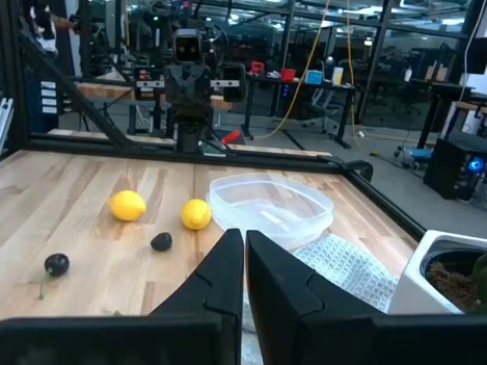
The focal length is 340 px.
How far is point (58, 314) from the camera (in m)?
0.315
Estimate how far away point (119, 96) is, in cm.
168.0
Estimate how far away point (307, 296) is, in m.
0.065
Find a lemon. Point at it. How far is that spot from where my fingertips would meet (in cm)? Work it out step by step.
Where the fingertips would meet: at (252, 243), depth ~ 10.9 cm
Lemon: at (128, 206), depth ~ 47.2 cm
Forward = object depth - fingertip depth = 47.2 - 10.9 = 36.3 cm
Right of the fingertips ~ -13.7 cm
Down from the fingertips ~ 1.0 cm
Straight-line distance = sqrt(forward**2 + right**2 + down**2) = sqrt(36.3**2 + (-13.7)**2 + 1.0**2) = 38.8 cm
